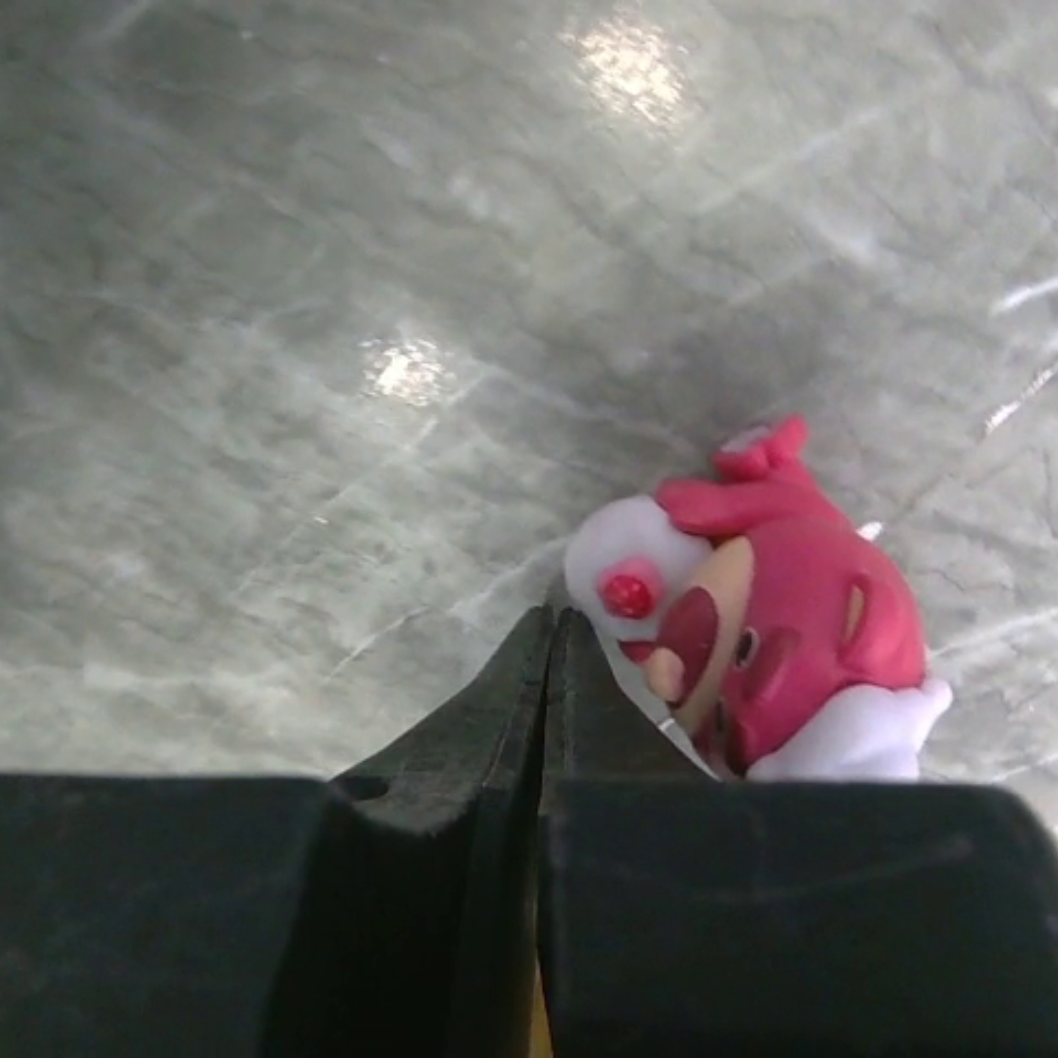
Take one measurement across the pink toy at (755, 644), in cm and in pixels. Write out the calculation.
Real size ≈ 3.3 cm
Endpoints: (665, 702), (888, 560)
Size in the image = √((888 - 665)² + (702 - 560)²) = 264 px
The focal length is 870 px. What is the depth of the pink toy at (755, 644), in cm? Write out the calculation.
Distance = focal length · real size / size in the image = 870 · 3.3 / 264 = 10.9 cm
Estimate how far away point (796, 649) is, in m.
0.099
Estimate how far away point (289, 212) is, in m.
0.136
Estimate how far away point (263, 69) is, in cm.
12.9
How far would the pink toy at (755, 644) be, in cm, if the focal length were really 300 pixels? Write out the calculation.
Distance = focal length · real size / size in the image = 300 · 3.3 / 264 = 3.8 cm
